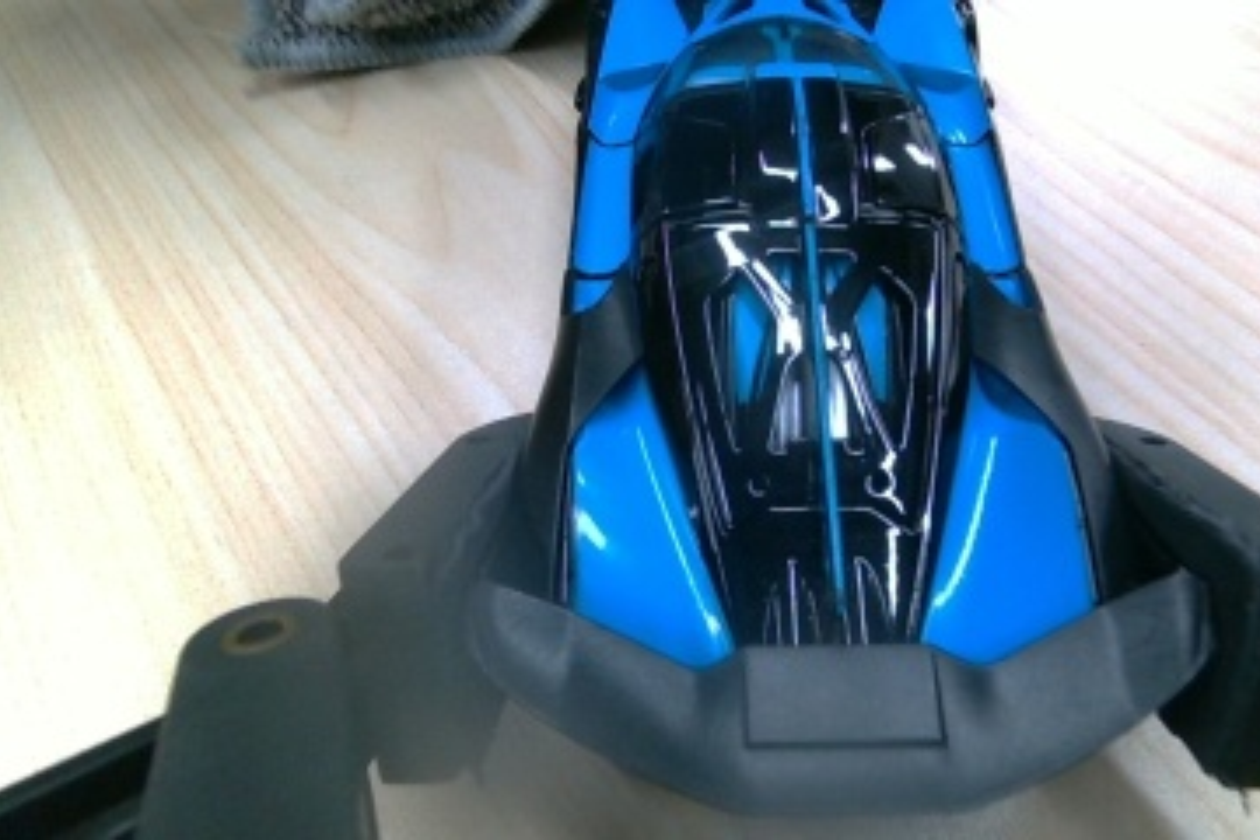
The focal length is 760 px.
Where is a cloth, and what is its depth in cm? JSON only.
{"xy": [313, 36], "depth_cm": 15.5}
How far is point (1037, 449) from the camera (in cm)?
7.4
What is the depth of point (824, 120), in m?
0.087
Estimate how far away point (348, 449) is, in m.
0.114
